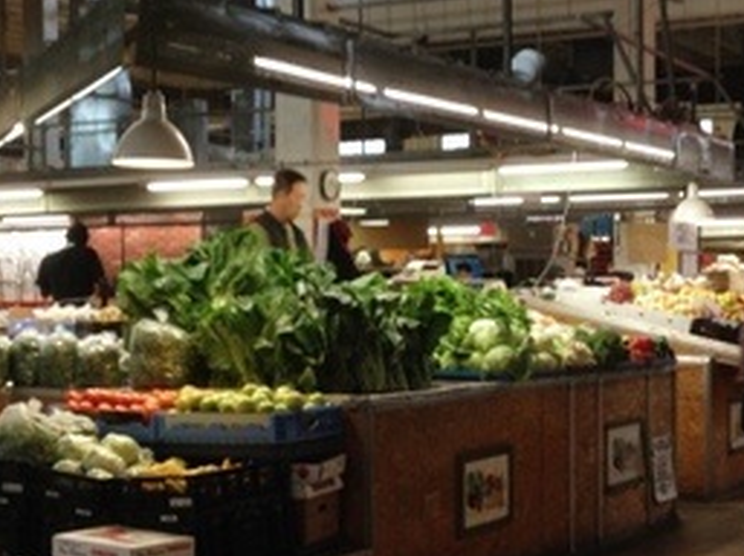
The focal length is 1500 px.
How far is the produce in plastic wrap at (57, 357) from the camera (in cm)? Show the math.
Edge pixels: (59, 331), (55, 389)
Actual span ≈ 30.1 cm
Apparent span = √((59 − 55)² + (389 − 331)²) = 58 px
Depth = focal length × actual span ÷ apparent span = 1500 × 30.1 ÷ 58 = 778.4 cm
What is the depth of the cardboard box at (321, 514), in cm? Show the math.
Edge pixels: (319, 490), (319, 549)
Actual span ≈ 24.7 cm
Apparent span = 549 − 490 = 59 px
Depth = focal length × actual span ÷ apparent span = 1500 × 24.7 ÷ 59 = 628.0 cm
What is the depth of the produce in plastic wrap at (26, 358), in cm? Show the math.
Edge pixels: (28, 330), (22, 388)
Actual span ≈ 30.4 cm
Apparent span = √((28 − 22)² + (388 − 330)²) = 58 px
Depth = focal length × actual span ÷ apparent span = 1500 × 30.4 ÷ 58 = 786.2 cm
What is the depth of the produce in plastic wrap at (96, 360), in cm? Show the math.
Edge pixels: (99, 333), (99, 387)
Actual span ≈ 27.8 cm
Apparent span = 387 − 333 = 54 px
Depth = focal length × actual span ÷ apparent span = 1500 × 27.8 ÷ 54 = 772.2 cm
